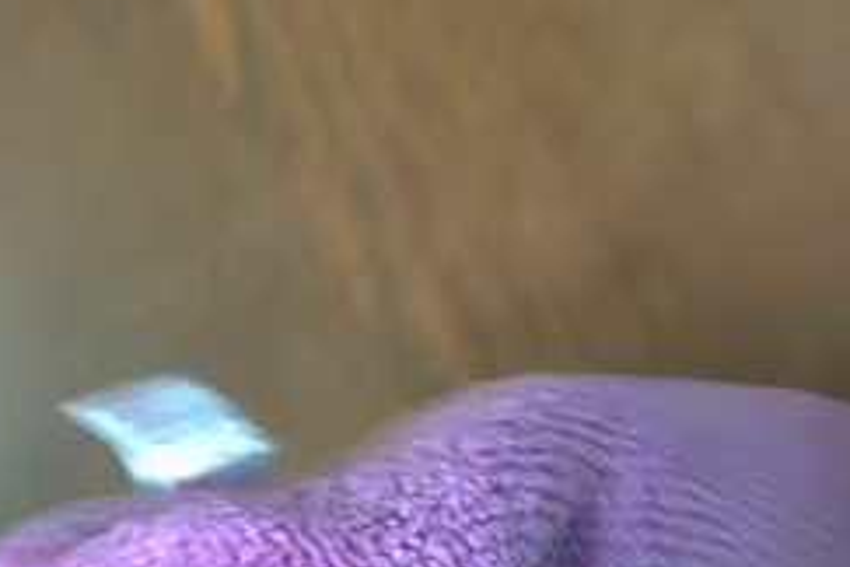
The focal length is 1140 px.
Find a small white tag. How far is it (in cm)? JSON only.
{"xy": [183, 439], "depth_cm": 30.1}
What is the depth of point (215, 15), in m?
0.32
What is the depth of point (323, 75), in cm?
32.5
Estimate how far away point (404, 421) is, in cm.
31.1
